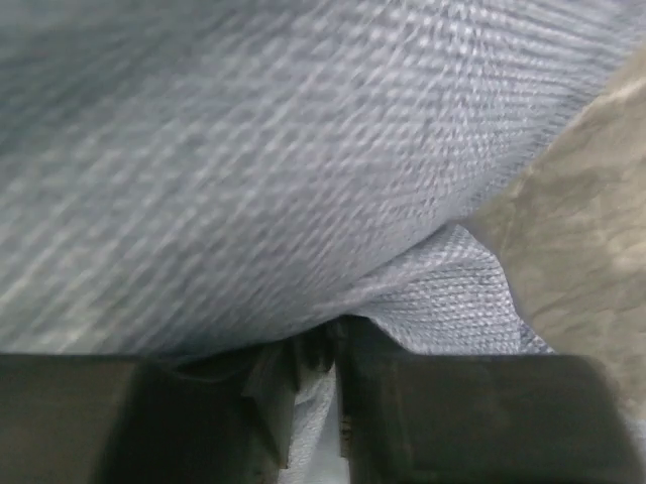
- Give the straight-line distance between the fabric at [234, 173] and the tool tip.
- Approximately 9.2 centimeters
